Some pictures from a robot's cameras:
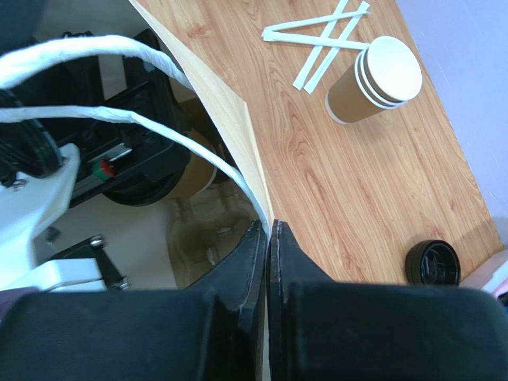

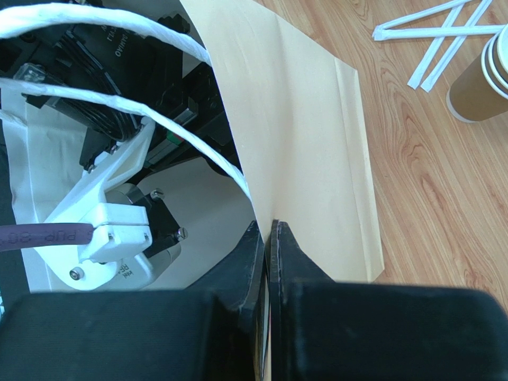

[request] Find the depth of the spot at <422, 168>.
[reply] about 43.6 centimeters
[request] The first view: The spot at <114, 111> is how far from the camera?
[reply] about 14.3 centimeters
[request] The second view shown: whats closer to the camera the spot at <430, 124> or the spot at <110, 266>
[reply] the spot at <110, 266>
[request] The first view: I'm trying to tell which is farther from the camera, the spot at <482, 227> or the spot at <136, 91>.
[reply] the spot at <482, 227>
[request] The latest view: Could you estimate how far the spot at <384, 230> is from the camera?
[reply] about 41.8 centimeters
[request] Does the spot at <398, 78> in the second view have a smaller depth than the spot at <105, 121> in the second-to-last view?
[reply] no
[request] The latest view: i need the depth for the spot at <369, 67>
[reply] about 46.1 centimeters
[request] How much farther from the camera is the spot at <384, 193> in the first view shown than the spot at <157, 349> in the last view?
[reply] 49.9 centimeters
